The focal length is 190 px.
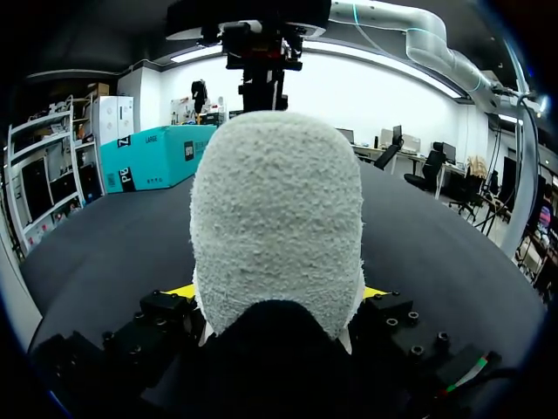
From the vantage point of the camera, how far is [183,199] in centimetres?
32.9

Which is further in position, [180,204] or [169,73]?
[169,73]

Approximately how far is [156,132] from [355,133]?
10.870 feet

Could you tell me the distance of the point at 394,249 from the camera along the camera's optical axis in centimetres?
18.4

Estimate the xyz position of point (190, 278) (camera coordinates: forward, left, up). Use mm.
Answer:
(148, 79, -58)

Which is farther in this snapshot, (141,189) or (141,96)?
(141,96)

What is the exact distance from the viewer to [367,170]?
0.61 metres

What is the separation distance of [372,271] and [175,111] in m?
3.94

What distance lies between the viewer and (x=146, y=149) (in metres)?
0.35

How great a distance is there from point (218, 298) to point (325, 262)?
0.134ft

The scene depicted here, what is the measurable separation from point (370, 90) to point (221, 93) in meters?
2.78

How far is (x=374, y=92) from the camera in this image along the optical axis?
2555 millimetres

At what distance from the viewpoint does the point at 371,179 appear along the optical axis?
491 mm

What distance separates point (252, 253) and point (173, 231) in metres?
0.21

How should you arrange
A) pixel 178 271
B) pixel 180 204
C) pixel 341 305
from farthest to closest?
pixel 180 204, pixel 178 271, pixel 341 305

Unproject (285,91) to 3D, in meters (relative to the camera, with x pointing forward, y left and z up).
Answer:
(2.657, -0.141, 2.107)

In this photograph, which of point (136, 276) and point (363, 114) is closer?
point (136, 276)

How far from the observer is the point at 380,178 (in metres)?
0.51

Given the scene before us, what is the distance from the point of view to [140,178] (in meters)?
0.38

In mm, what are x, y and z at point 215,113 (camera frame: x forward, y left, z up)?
(2461, 963, 1580)

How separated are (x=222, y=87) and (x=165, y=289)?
140.32 inches

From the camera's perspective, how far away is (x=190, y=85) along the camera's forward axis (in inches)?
102.67

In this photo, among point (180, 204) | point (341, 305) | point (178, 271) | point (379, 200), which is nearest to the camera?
point (341, 305)
